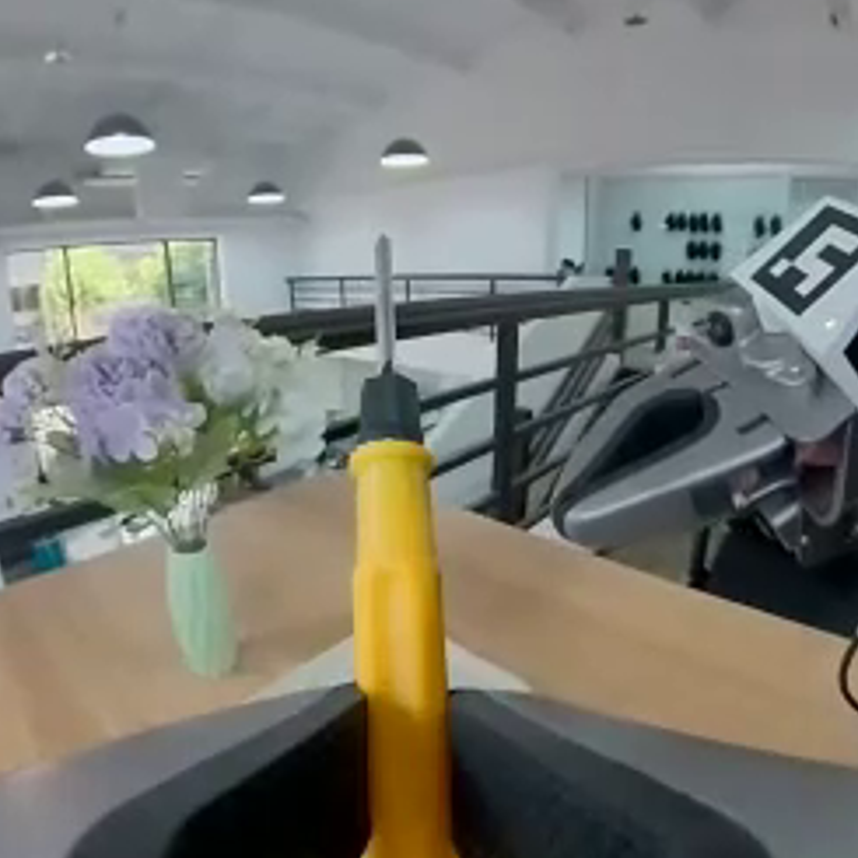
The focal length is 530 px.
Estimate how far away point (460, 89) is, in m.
5.233
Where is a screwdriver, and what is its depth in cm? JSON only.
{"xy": [400, 656], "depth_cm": 10.9}
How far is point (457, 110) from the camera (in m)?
5.325
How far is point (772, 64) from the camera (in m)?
3.528
